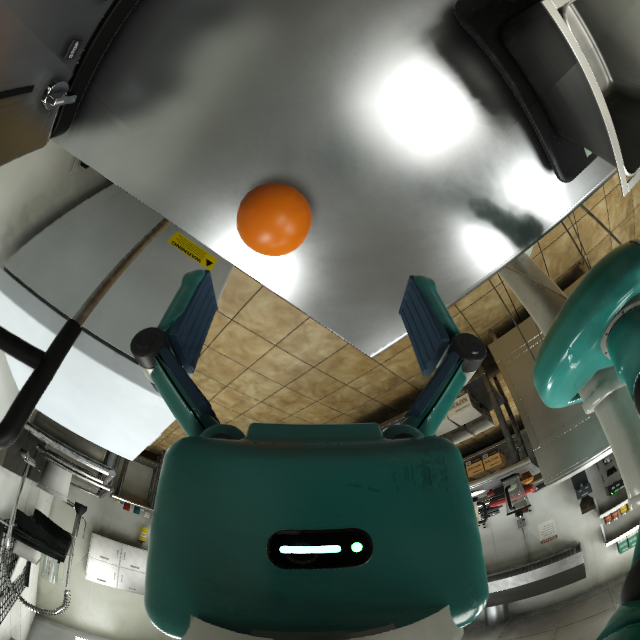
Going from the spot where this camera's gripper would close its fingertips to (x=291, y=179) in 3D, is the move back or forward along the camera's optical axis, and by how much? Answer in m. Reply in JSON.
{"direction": "forward", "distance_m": 0.093}

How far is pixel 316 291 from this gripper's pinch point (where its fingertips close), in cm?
18.1

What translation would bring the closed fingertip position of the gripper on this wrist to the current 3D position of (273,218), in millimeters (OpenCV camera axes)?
(-34, -71, 85)

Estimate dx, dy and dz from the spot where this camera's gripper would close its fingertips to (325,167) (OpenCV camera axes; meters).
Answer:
(0.010, -0.121, 0.086)

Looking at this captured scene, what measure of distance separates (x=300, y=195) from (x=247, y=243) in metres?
0.066

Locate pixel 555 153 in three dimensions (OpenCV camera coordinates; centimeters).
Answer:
(23.8, -16.9, 17.2)

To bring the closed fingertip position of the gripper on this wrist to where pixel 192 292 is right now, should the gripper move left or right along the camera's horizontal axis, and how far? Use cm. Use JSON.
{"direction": "left", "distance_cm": 5.0}

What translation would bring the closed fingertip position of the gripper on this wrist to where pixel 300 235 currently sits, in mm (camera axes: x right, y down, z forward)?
(-13, -62, 107)

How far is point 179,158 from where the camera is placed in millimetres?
205

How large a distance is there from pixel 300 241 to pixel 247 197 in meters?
0.064

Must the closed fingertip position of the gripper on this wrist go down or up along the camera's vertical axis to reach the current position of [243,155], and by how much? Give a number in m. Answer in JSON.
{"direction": "up", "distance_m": 0.131}

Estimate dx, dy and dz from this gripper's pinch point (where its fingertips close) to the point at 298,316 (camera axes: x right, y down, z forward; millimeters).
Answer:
(-109, -4, 1328)

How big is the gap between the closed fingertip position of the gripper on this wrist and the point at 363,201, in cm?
15.3

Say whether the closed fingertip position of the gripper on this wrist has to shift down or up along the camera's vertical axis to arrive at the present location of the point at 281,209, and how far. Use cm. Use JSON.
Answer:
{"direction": "up", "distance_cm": 7.8}

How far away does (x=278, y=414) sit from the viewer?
7.185 ft

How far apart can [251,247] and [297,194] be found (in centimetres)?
6.5

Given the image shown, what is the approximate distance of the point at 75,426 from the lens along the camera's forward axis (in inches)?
26.83

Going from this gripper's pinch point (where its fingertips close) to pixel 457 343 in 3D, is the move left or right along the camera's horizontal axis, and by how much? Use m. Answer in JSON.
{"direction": "right", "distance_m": 0.057}

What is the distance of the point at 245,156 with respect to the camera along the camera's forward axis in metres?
0.211

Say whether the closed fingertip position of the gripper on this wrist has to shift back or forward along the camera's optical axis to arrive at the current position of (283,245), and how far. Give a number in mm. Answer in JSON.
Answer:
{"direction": "forward", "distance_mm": 105}
